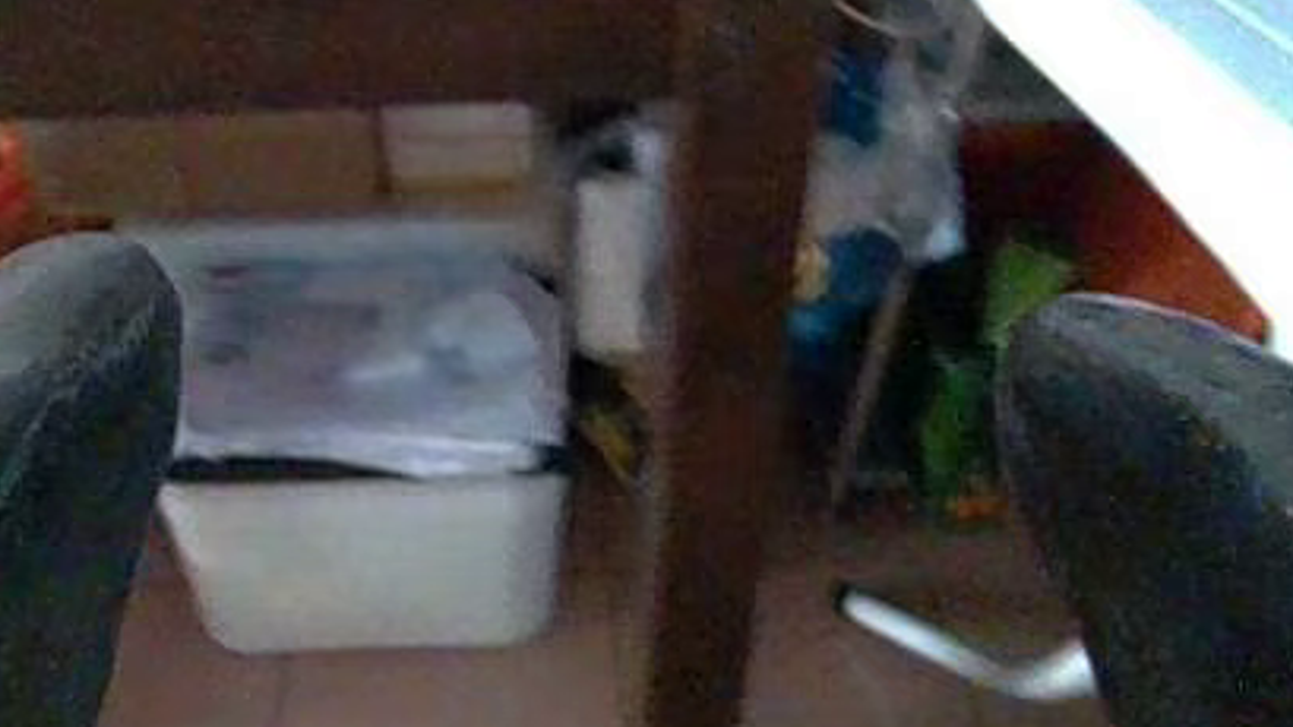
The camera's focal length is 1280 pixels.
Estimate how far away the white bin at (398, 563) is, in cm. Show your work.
Physical size ≈ 28.5 cm
Opposite edges: (185, 567), (558, 561)
Size in pixels = sqrt((558 - 185)^2 + (567 - 561)^2) = 373 px
Distance = focal length * physical size / size in pixels = 1280 * 28.5 / 373 = 97.8 cm
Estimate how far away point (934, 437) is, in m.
1.035
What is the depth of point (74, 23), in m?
0.508
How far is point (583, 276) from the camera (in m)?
1.021
